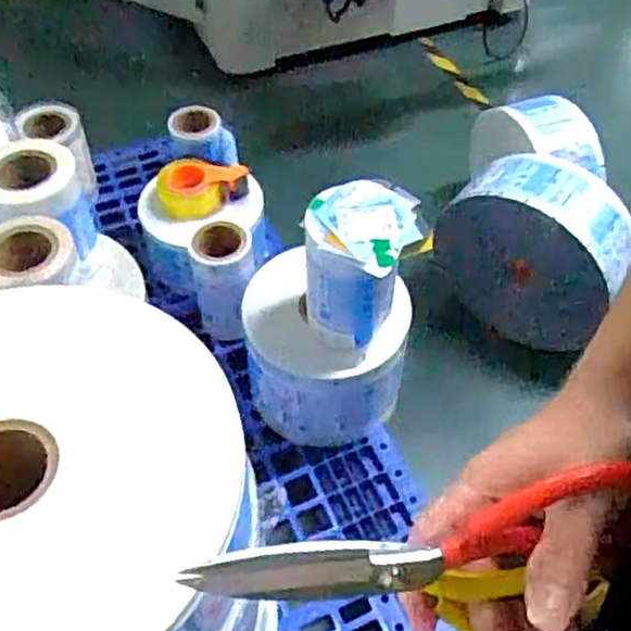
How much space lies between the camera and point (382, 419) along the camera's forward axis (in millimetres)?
1290

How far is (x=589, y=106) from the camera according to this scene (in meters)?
1.601

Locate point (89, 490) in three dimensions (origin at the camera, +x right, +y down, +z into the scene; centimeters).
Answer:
(-20.7, 16.0, 72.5)

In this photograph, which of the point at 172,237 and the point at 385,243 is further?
the point at 172,237

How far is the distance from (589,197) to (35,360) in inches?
40.17

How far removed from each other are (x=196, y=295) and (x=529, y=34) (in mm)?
1517

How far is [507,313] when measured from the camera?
1.345m

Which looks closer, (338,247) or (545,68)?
(338,247)

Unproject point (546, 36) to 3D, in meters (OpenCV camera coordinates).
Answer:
(0.729, -0.878, 2.290)

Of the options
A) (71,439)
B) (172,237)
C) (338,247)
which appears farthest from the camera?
(172,237)

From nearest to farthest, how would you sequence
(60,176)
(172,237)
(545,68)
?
(60,176) → (172,237) → (545,68)

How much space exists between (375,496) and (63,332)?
70.5cm

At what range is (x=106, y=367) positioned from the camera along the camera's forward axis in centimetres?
74.4

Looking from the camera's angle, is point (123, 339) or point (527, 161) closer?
point (123, 339)

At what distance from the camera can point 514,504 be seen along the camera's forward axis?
0.321 metres

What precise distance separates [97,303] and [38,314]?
0.176ft

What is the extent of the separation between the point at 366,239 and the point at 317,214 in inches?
3.00

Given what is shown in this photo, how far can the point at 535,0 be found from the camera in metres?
2.135

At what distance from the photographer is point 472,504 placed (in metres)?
0.346

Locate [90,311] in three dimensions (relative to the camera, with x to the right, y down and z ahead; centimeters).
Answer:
(-21.6, -0.5, 74.5)

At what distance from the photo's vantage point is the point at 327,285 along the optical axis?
1056 mm

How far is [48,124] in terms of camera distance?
59.89 inches

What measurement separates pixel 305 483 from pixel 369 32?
1.285 m
